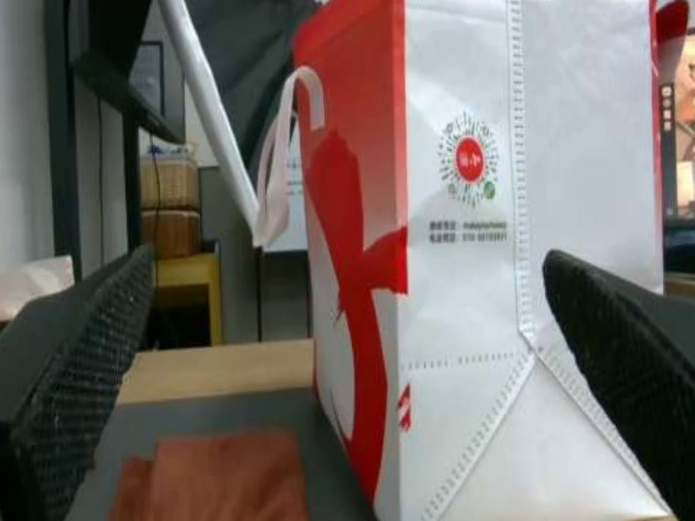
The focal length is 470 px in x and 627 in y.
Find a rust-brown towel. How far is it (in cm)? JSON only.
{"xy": [214, 495], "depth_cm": 35.4}
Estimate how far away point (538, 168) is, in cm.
31.4
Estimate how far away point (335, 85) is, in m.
0.349
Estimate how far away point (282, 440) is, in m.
0.446
